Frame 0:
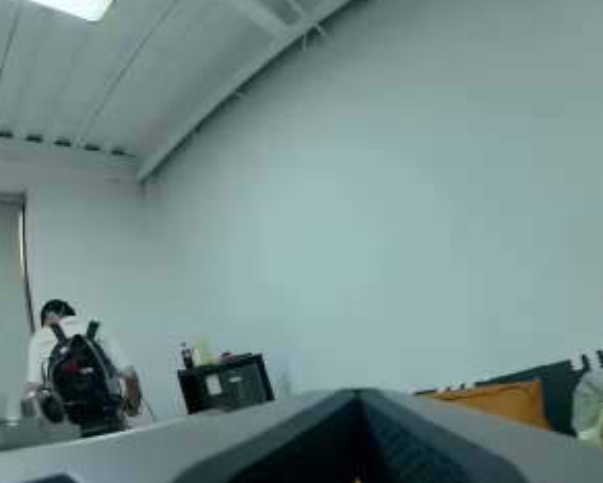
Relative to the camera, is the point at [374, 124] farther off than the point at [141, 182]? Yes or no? no
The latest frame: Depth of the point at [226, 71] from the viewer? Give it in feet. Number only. 6.3
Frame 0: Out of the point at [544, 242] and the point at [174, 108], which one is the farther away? point at [174, 108]
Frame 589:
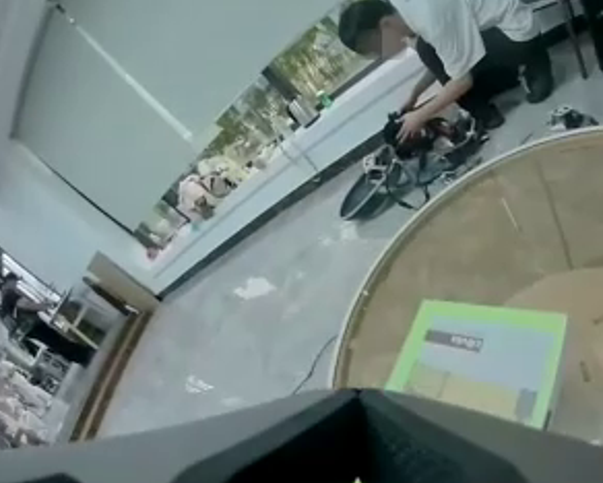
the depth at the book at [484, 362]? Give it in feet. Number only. 0.7
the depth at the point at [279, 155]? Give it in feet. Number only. 7.0
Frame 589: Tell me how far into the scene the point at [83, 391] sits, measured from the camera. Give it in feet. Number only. 10.9
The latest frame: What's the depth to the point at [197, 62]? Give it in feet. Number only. 6.6
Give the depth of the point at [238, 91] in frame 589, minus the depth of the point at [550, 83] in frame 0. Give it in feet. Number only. 3.8
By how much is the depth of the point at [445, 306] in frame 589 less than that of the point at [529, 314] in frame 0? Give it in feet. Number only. 2.5
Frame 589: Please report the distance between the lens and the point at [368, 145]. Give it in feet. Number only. 6.4
